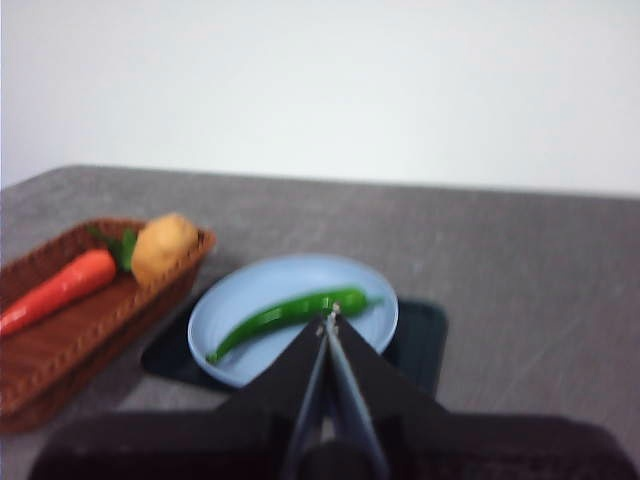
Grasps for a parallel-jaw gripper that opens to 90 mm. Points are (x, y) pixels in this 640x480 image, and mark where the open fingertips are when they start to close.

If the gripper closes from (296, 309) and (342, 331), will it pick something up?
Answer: Yes

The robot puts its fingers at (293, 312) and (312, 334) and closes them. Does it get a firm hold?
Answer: Yes

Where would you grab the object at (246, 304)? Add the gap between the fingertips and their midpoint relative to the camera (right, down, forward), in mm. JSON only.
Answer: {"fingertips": [[323, 303], [326, 331]], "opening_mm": 44, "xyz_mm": [-3, 79, 454]}

